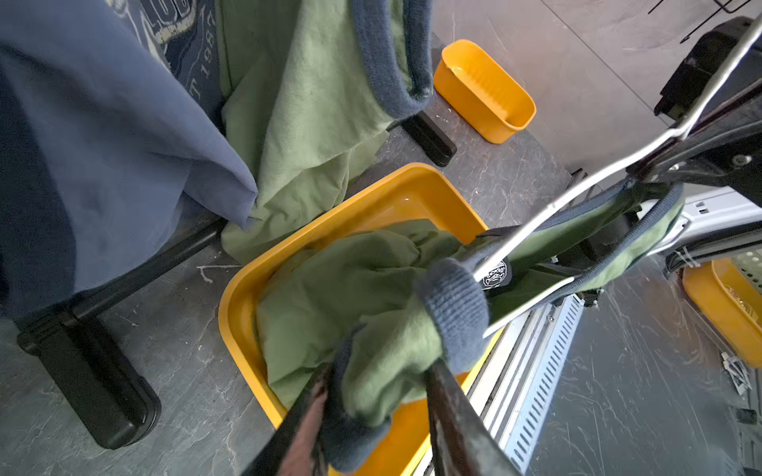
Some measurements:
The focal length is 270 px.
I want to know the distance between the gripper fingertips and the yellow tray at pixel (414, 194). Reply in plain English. The separation between the fingertips and the yellow tray at pixel (414, 194) measures 14.8 in.
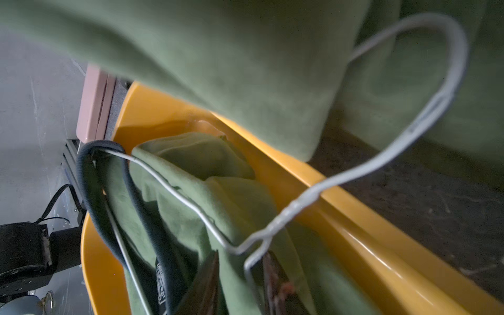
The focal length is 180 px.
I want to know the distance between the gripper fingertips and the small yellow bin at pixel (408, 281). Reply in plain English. The separation between the fingertips and the small yellow bin at pixel (408, 281) measures 4.1 in.
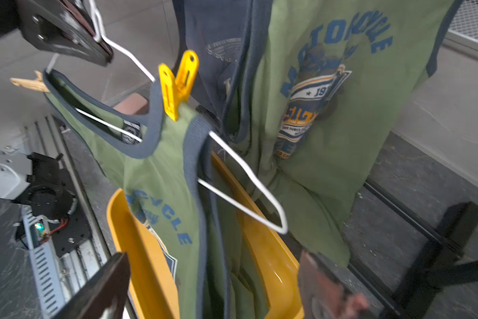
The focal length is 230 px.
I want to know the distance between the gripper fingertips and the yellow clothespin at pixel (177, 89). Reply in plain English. The separation between the fingertips and the yellow clothespin at pixel (177, 89) measures 4.5 in.
